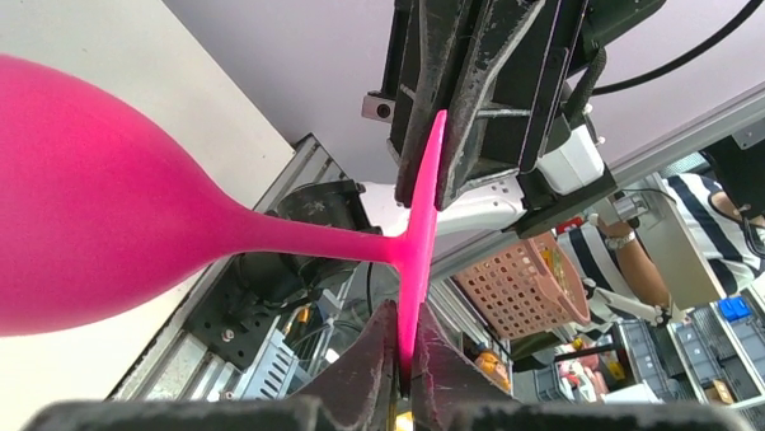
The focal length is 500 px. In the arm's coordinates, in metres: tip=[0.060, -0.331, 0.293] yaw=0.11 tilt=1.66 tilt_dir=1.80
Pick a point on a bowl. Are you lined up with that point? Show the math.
Bowl: at (89, 239)
Going straight down, the gripper lands: below the image
Gap right in the image ≈ -0.076 m
Gap up in the image ≈ -0.010 m, after correcting for the viewing angle (in raw pixels, the point is above the landing spot)
Image right, in the arm's axes = (cos(yaw), sin(yaw)) = (cos(0.11), sin(0.11)) = (0.994, 0.110)
Image up, in the arm's axes = (-sin(yaw), cos(yaw)) = (-0.110, 0.994)
Move = gap right * image right + gap up * image up = -0.076 * (0.994, 0.110) + (-0.010) * (-0.110, 0.994) = (-0.074, -0.018) m
New position = tip + move = (0.060, -0.331) + (-0.074, -0.018) = (-0.014, -0.349) m
Distance to move = sqrt((-0.074)^2 + (-0.018)^2) = 0.076 m
Lined up (within 0.02 m)? 0.076 >= 0.02, so no
